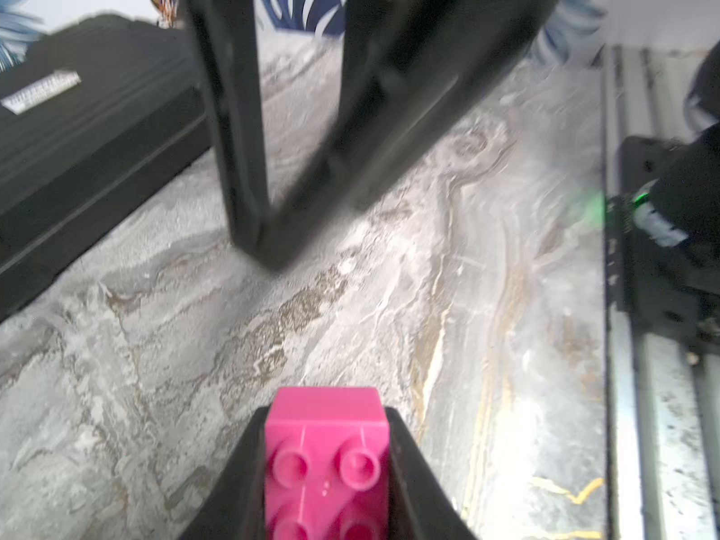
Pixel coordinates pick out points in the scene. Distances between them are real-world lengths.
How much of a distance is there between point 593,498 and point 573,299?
0.369ft

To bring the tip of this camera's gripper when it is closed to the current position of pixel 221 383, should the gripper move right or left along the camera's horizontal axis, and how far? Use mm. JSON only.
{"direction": "left", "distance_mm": 83}

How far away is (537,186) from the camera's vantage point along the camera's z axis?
0.954 feet

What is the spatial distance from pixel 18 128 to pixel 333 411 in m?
0.343

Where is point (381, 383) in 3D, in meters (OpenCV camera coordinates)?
(0.013, 0.067, 0.199)

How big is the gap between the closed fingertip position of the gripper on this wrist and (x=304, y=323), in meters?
0.125

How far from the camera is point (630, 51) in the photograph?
0.418 metres

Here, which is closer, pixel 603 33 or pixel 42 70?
pixel 42 70

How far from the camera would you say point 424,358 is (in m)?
0.207

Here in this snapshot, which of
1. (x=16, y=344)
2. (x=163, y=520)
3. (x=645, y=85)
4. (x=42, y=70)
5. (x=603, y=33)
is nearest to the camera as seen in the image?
(x=163, y=520)

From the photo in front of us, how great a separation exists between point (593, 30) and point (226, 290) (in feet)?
1.798

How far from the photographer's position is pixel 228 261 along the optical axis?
0.800 feet

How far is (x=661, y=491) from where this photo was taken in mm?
177

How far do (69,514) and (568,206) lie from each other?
0.402 metres

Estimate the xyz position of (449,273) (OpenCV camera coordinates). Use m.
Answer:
(0.067, 0.002, 0.242)

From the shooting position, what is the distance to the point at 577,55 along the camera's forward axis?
1.446ft

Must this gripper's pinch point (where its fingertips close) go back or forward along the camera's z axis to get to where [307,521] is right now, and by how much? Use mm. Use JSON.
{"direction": "back", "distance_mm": 29}

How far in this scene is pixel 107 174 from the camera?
23.3 cm

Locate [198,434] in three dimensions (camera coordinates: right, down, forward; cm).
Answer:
(-9.9, 9.4, 18.0)

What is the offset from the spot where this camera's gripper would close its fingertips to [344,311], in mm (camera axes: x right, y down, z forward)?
(-2, -18, 126)

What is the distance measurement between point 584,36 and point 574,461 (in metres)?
0.493

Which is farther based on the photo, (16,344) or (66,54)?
(66,54)

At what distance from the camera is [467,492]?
172 mm

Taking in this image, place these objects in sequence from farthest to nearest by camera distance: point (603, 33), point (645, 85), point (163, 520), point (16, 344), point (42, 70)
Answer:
1. point (603, 33)
2. point (645, 85)
3. point (42, 70)
4. point (16, 344)
5. point (163, 520)

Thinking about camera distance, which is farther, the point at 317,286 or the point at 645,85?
the point at 645,85

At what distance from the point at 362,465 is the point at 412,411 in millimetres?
128

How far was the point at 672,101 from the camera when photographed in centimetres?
35.8
